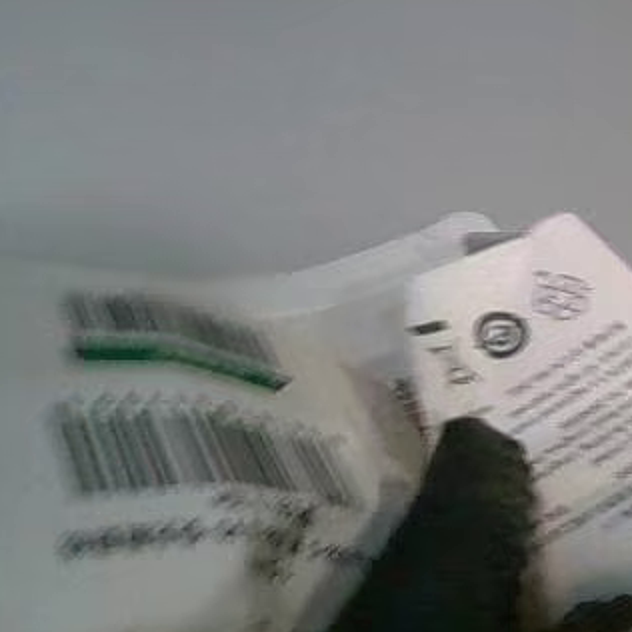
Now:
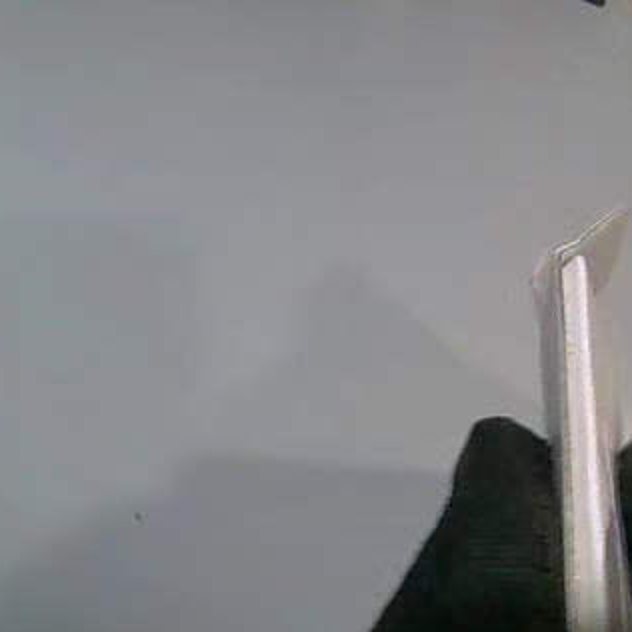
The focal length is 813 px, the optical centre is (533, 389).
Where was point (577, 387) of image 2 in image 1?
moved
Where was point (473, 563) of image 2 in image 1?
on the gripper
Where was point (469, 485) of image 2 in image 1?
on the gripper
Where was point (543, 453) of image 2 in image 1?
on the gripper
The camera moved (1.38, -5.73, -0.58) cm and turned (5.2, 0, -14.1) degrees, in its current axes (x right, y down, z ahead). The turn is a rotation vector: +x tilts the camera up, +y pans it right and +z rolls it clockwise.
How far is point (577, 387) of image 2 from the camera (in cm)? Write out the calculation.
In image 1: it moved, so can't triangulate
Depth by eye ~ 8.6 cm
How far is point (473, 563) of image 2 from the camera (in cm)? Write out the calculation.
In image 1: it moves with the camera, so can't triangulate
Depth by eye ~ 6.5 cm
